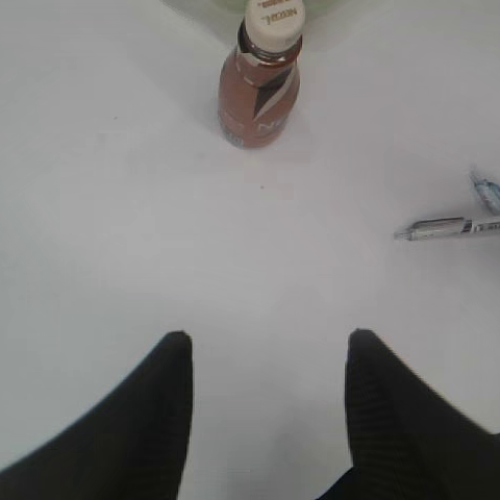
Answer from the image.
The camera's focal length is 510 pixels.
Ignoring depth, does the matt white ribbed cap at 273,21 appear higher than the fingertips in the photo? yes
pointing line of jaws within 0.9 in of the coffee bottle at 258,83 no
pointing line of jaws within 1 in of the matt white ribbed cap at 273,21 no
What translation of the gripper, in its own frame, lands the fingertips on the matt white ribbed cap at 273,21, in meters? 0.003 to the right / 0.080 up / 0.195 forward
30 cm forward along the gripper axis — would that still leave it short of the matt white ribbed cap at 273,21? no
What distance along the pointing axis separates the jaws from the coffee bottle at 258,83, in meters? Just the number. 0.232
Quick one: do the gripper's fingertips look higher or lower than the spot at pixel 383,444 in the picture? higher
